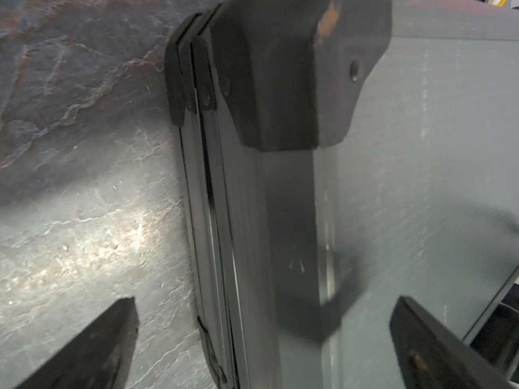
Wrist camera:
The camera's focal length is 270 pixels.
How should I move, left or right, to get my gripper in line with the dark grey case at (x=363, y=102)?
right

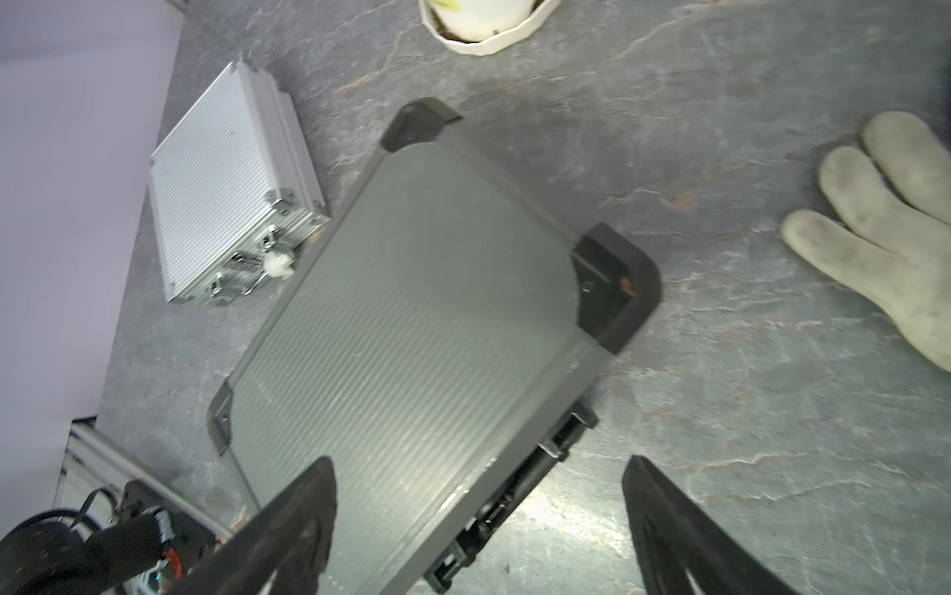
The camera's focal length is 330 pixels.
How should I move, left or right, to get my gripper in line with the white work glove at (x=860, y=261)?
right

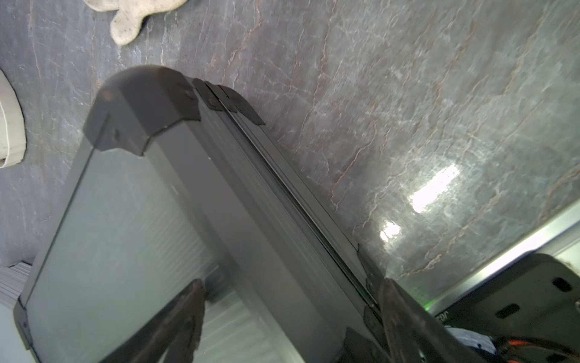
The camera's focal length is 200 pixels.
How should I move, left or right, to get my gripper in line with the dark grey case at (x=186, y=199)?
left

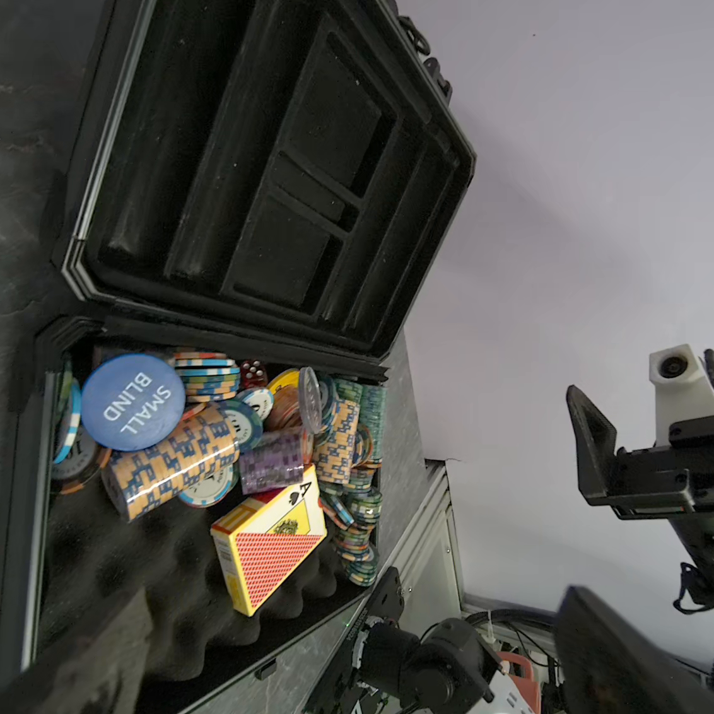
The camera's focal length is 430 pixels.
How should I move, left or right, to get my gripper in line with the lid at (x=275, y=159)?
left

